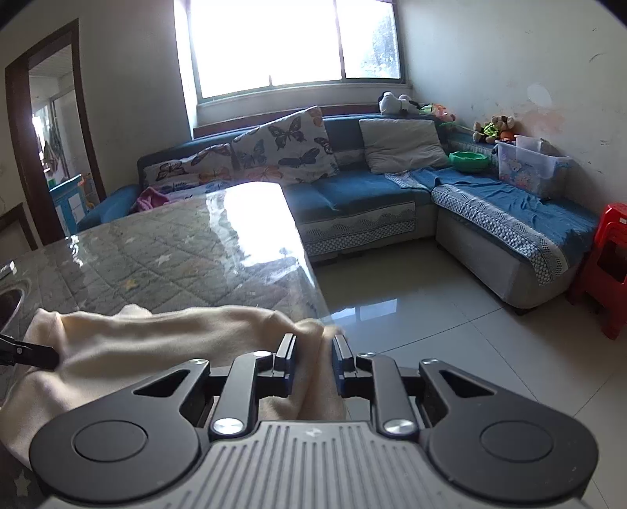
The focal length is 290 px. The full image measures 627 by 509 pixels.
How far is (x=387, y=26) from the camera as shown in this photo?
2.086 m

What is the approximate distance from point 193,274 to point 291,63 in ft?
8.900

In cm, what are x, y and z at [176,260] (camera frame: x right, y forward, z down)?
(-17.3, 33.8, -1.3)

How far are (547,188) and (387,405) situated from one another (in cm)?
166.6

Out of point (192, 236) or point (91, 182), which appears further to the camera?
point (91, 182)

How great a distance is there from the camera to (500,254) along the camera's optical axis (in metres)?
1.060

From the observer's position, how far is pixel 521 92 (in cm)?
122.5

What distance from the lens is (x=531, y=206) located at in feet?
3.582

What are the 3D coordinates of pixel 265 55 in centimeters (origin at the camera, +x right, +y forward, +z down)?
(-44.4, 210.9, -198.8)

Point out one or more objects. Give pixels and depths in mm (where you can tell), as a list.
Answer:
- metal bowl (8, 305)
- blue corner sofa (353, 196): 1440 mm
- red stool (611, 266)

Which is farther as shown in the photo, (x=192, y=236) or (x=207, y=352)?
(x=192, y=236)

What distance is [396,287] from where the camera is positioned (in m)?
1.345

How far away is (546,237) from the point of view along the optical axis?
0.864m

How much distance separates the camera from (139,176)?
163.3cm

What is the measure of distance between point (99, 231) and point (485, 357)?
1257 mm

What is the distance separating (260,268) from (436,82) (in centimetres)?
264.0

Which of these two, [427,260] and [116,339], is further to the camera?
[427,260]

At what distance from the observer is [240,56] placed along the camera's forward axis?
2.071 metres
